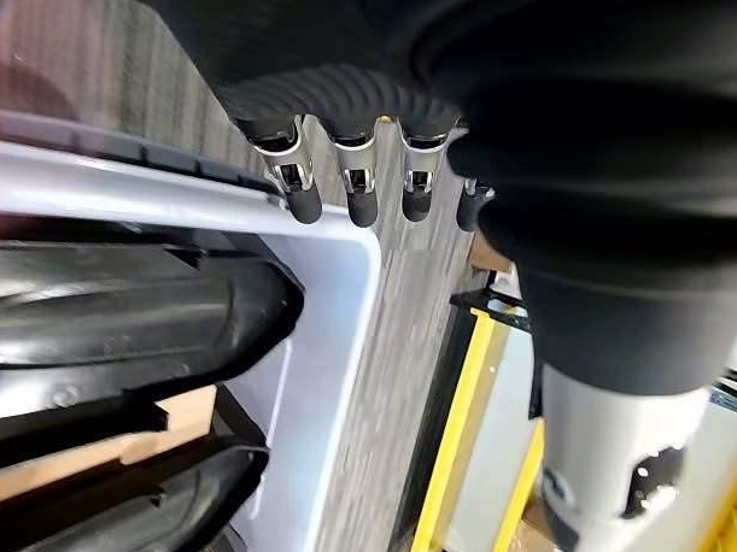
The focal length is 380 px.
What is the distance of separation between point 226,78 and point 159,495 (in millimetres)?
392

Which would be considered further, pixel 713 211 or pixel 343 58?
pixel 343 58

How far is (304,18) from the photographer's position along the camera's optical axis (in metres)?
0.067

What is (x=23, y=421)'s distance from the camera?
26.3 centimetres

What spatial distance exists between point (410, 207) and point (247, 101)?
0.110m

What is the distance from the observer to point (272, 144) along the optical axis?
0.449 ft

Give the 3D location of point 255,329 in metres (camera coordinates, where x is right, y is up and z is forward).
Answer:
(-0.119, -0.057, 0.399)

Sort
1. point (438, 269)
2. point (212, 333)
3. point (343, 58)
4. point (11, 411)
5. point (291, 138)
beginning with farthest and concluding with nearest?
point (438, 269)
point (212, 333)
point (11, 411)
point (291, 138)
point (343, 58)

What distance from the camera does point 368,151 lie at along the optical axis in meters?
0.161

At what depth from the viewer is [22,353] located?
0.855ft

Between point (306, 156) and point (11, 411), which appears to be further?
point (11, 411)

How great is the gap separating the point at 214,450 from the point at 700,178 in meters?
0.446

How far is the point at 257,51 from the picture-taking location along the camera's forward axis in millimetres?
78

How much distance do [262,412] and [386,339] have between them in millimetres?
680

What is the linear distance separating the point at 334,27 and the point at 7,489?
386 millimetres

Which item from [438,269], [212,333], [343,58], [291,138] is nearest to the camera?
[343,58]

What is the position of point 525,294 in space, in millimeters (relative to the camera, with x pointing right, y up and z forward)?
(27, -3, 63)

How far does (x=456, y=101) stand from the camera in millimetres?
65

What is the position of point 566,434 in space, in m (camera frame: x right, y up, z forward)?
(0.033, -0.027, 0.061)

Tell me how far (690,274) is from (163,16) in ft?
0.308

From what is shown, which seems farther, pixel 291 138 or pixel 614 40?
pixel 291 138

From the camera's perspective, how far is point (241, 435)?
426 mm

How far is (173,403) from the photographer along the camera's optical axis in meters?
0.369
